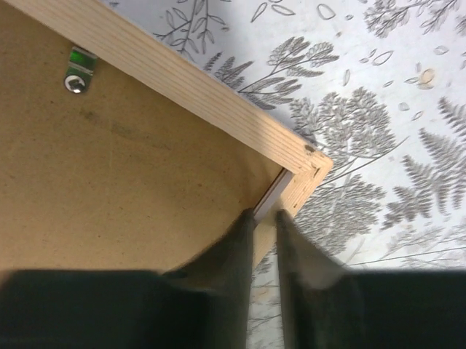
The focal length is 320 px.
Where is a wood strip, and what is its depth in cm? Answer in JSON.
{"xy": [84, 21], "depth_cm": 10.0}
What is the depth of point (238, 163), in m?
0.14
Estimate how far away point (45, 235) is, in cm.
13.6
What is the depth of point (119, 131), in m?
0.12
